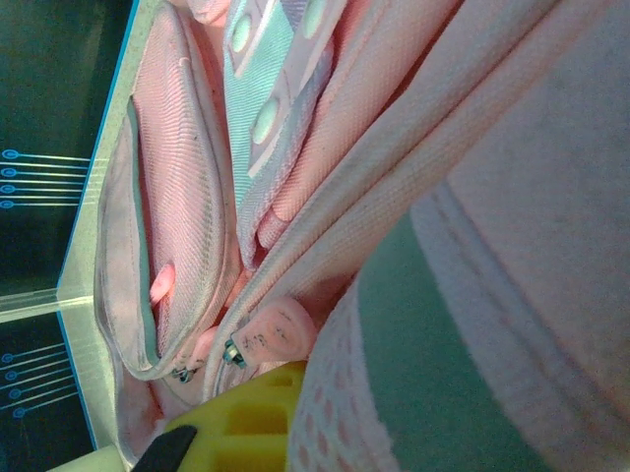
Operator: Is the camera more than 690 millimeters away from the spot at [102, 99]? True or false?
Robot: False.
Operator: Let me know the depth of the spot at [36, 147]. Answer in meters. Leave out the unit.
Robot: 0.53
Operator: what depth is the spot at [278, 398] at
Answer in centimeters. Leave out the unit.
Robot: 7
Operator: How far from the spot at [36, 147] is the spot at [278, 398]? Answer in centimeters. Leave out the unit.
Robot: 62
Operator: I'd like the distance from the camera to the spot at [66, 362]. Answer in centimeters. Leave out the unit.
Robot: 79
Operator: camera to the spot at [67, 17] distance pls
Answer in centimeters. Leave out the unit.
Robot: 41
